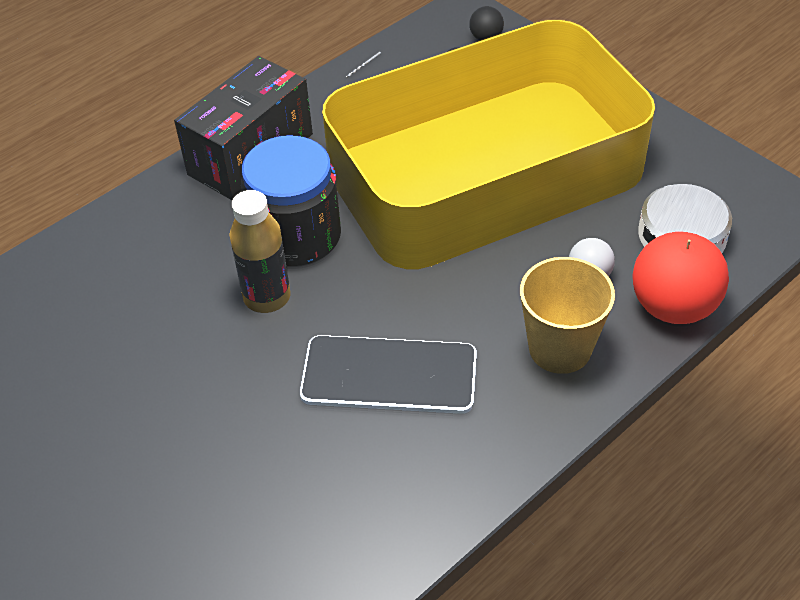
Query: how far behind the cup at <565, 304>, depth-wise, is the spot at <659, 89>?
Result: roughly 1.39 m
Query: Which is nearest the camera out of the spot at <478, 27> and the can at <685, 214>?
Result: the can at <685, 214>
Query: Which has the lower depth value, the bottle at <258, 254> or the ball at <486, 23>?
Result: the bottle
Query: The spot at <303, 135> — depth?
Result: roughly 1.20 m
